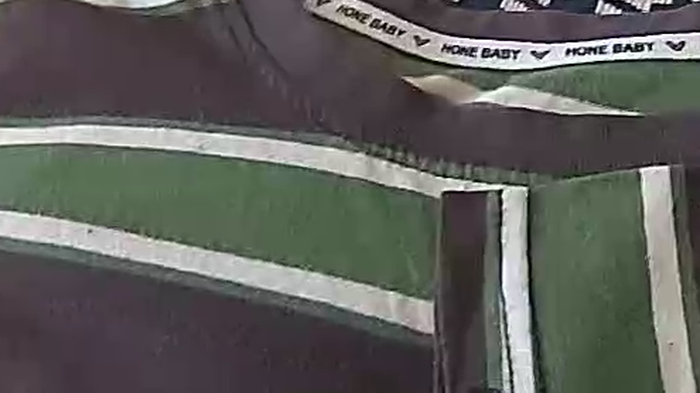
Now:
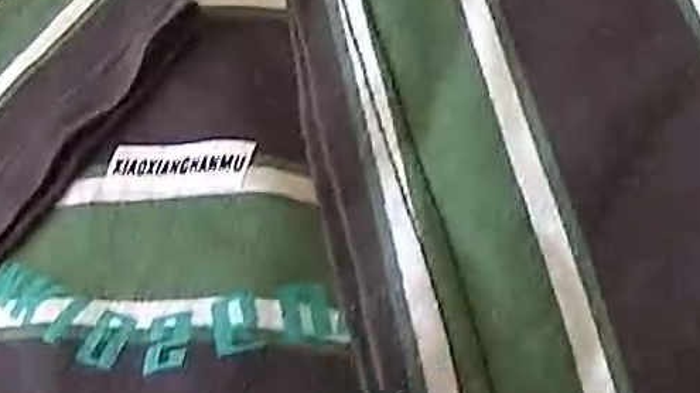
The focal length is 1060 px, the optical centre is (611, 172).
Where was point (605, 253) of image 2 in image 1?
out of view
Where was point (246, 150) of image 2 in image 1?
out of view
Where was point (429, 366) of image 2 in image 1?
out of view
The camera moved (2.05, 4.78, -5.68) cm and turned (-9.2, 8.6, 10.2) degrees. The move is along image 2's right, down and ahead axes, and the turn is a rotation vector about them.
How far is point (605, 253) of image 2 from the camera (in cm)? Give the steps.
Match in image 1: out of view, so can't triangulate
Estimated depth ≈ 20.0 cm
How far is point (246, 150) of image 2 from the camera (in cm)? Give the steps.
Match in image 1: out of view, so can't triangulate
Estimated depth ≈ 22.2 cm
